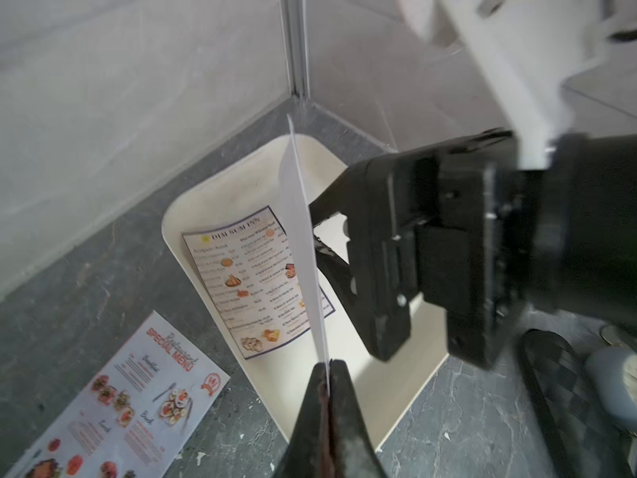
Q: what is distance of the SPECIAL MENU sheet near (x=133, y=396) to the camera
I need it in cm. Use a full sentence.
A: The SPECIAL MENU sheet near (x=133, y=396) has a depth from the camera of 33.8 cm.
Q: From where this photo was taken, how far away is the cream-white tray near (x=237, y=182), in cm? Use a full sentence.
A: The camera sees the cream-white tray near (x=237, y=182) at a depth of 43.3 cm.
Q: does the grey floor near (x=51, y=289) exceed 87 cm in distance from the camera
Return a boolean.
A: false
Q: How far away does the point at (x=559, y=217) sit from the point where this was shot, in cm? Use a full sentence.
A: The range from the camera to the point at (x=559, y=217) is 7.6 cm.
Q: At what distance from the camera does the DIM SUM INN sheet near (x=255, y=281) appear, in cm? Use a full sentence.
A: From the viewpoint of this photo, the DIM SUM INN sheet near (x=255, y=281) is 39.5 cm away.
Q: How much distance separates the camera from the point at (x=94, y=114), in cm? Use a full sentence.
A: From the viewpoint of this photo, the point at (x=94, y=114) is 38.1 cm away.
